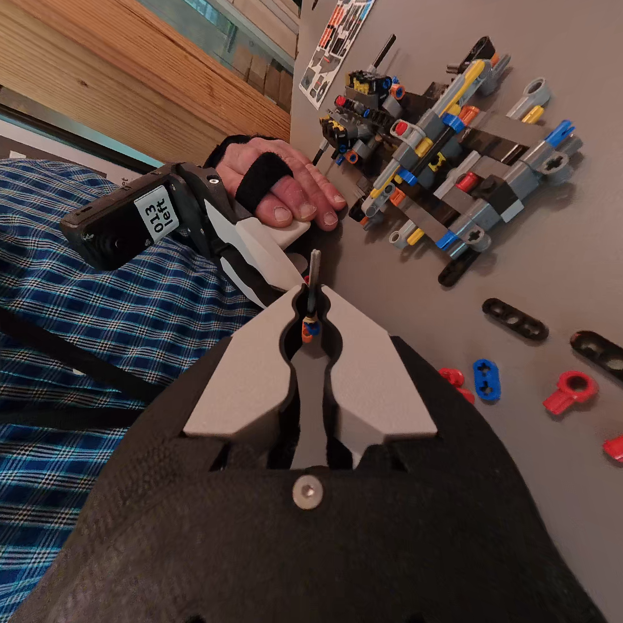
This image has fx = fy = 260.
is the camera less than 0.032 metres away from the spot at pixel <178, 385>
no
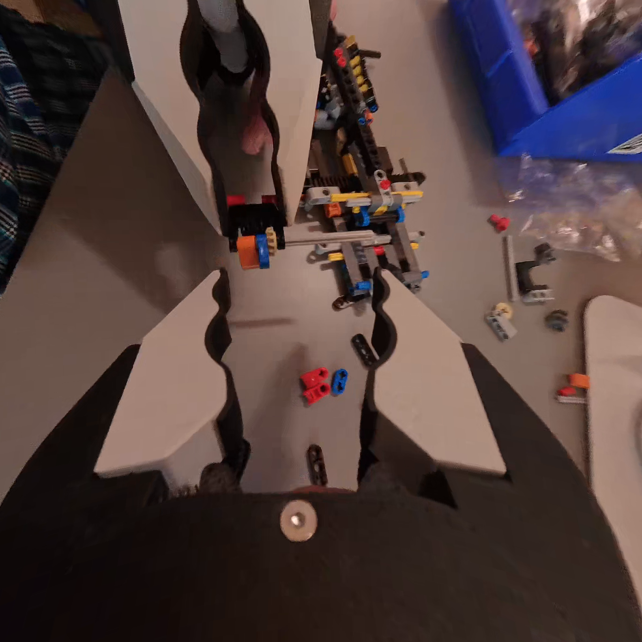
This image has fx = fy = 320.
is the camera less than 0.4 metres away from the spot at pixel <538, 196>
yes
